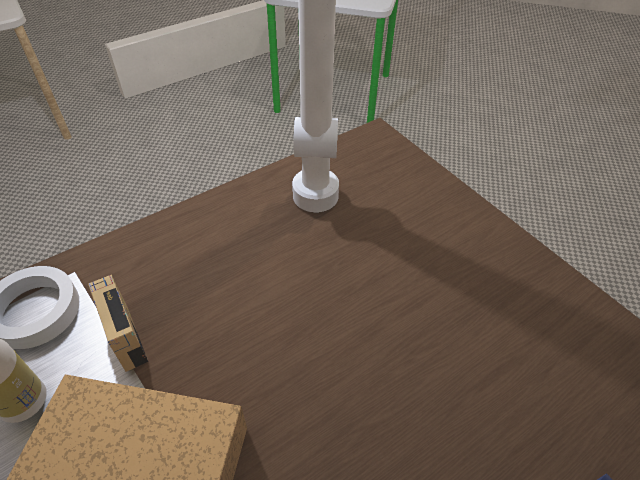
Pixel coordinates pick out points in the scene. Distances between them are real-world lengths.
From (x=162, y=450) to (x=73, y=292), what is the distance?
0.262m

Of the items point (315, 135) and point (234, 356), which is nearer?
point (234, 356)

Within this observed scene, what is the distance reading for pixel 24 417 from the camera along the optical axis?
541mm

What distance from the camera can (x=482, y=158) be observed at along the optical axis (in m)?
1.851

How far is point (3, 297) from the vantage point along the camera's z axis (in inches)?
24.81

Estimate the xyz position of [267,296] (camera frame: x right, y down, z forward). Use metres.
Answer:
(-0.068, 0.074, 0.655)

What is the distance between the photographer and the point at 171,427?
481 millimetres

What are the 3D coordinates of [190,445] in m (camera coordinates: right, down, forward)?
(-0.121, 0.192, 0.470)

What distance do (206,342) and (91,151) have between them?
1497 millimetres

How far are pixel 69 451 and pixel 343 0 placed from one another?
5.186ft

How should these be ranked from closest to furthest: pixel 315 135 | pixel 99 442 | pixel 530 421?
pixel 99 442 < pixel 530 421 < pixel 315 135

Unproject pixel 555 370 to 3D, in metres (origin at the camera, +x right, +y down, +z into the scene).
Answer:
(0.276, 0.153, 0.590)

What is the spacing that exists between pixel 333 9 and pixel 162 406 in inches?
17.82

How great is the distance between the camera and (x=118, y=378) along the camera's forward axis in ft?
1.893

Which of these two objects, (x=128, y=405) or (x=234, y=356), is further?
(x=234, y=356)

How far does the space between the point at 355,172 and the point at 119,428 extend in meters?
0.509

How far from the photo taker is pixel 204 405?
1.627 feet

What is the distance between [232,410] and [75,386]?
0.533 feet

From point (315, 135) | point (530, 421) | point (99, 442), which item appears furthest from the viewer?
point (315, 135)

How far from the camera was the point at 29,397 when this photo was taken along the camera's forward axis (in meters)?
0.532

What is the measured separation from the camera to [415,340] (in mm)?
615

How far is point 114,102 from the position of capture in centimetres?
206.0

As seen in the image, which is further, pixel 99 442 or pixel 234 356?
pixel 234 356
